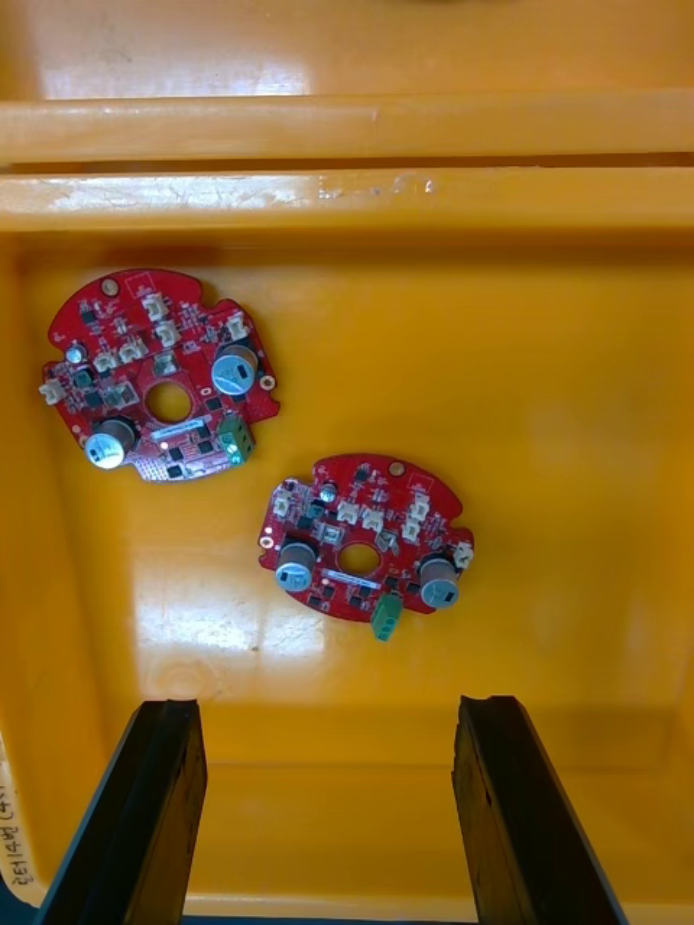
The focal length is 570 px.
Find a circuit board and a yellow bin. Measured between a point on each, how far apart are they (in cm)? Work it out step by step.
Circuit board: at (114, 341), depth ~ 22.2 cm
Yellow bin: at (499, 255), depth ~ 21.9 cm
Difference across the image ~ 15.3 cm
Depth difference = 22.2 - 21.9 = 0.3 cm
Total distance = sqrt(difference across the image**2 + depth difference**2) = sqrt(15.3**2 + 0.3**2) = 15.3 cm
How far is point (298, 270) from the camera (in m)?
0.223
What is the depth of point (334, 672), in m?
0.289
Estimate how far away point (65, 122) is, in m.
0.151
